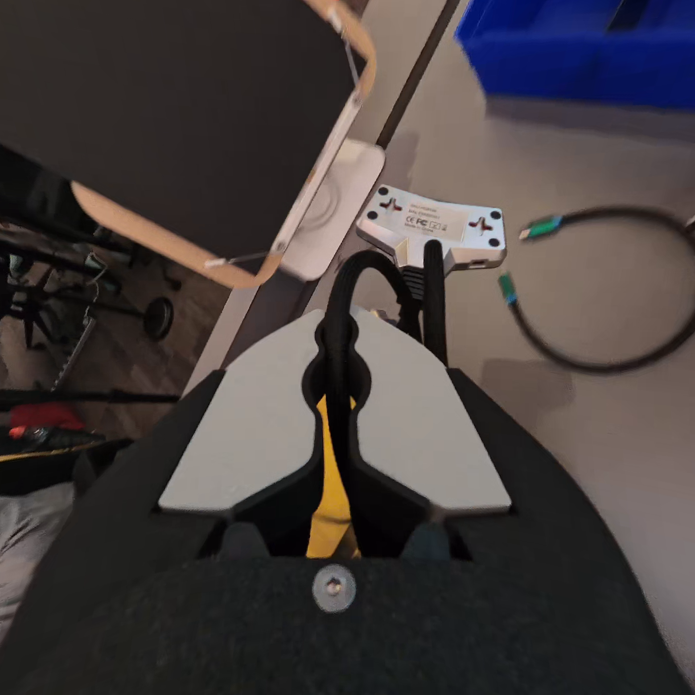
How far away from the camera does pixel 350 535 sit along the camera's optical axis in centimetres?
44.0

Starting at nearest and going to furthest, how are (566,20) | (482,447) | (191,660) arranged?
(191,660) → (482,447) → (566,20)

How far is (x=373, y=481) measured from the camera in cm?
6.9

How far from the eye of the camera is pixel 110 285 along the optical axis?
2.223 meters

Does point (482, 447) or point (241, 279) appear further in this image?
point (241, 279)

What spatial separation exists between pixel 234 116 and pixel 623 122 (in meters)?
0.424

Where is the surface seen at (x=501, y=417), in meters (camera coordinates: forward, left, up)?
(0.082, -0.034, -0.016)

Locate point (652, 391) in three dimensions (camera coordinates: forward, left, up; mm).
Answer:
(350, -290, -41)

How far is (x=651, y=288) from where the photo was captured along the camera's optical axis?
1.185ft

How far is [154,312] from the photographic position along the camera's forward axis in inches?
75.74

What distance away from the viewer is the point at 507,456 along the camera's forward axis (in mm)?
73

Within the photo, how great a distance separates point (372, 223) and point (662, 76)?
37.5 cm

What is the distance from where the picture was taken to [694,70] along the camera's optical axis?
0.316 meters

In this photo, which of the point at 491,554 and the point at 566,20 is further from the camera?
the point at 566,20

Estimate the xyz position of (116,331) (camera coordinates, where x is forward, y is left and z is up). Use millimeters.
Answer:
(2164, 1423, 99)

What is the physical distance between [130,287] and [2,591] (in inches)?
70.69

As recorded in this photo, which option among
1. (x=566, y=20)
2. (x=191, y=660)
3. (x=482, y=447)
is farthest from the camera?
(x=566, y=20)

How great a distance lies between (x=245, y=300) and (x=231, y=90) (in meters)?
0.341

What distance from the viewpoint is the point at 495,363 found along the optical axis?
42.4 centimetres

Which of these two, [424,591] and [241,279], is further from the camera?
[241,279]

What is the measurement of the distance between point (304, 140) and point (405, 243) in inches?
12.59

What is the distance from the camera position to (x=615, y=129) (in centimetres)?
39.4

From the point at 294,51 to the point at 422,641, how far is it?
500mm
